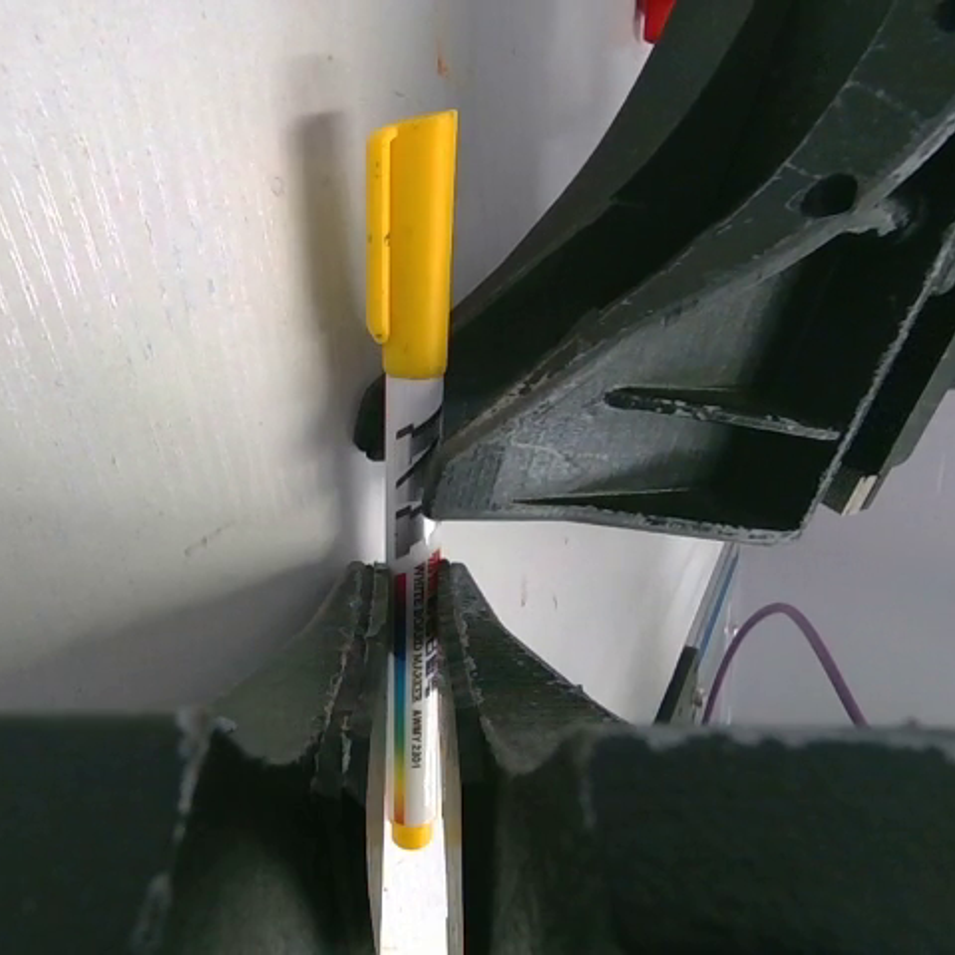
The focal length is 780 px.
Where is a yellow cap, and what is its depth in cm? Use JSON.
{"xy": [410, 158], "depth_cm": 11.6}
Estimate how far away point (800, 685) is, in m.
0.703
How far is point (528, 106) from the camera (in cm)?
19.2
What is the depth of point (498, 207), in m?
0.185
